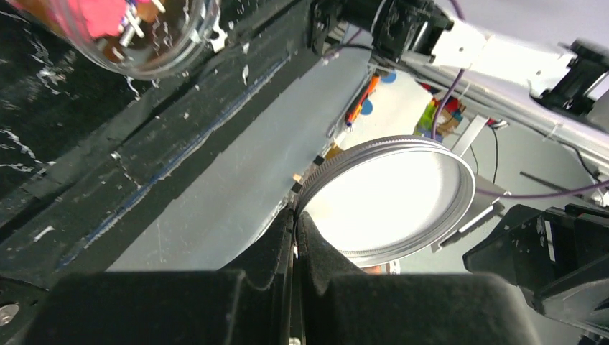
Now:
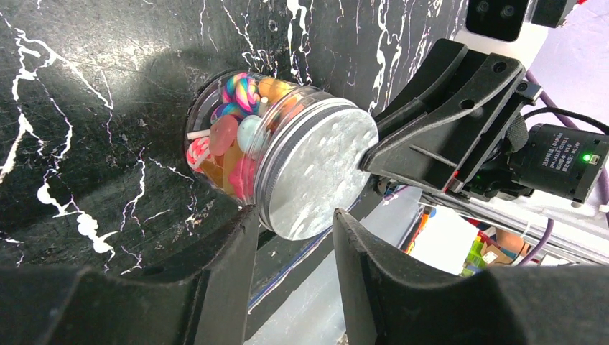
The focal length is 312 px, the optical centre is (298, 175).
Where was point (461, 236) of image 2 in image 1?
[415, 101]
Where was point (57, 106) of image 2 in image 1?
out of view
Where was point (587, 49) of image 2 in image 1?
out of view
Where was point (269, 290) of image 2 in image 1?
[189, 152]
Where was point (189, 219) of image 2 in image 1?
[45, 74]
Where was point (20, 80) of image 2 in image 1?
out of view
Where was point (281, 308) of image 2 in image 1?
[210, 169]
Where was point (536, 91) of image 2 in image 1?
out of view
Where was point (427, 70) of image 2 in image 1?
out of view
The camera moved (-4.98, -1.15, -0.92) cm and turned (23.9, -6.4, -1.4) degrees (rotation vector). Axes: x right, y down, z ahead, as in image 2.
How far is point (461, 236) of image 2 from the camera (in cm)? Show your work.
In image 1: (415, 101)
Lens distortion: small
Corrected for the turn = (415, 101) rotated by (-23.9, 6.4, 1.4) degrees = (456, 236)
Parallax in x = 456 − 461 = -5 px, too small to triangulate
Depth ≈ 304.8 cm
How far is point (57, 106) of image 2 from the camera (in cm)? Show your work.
In image 1: out of view, so can't triangulate
Depth ≈ 12.5 cm
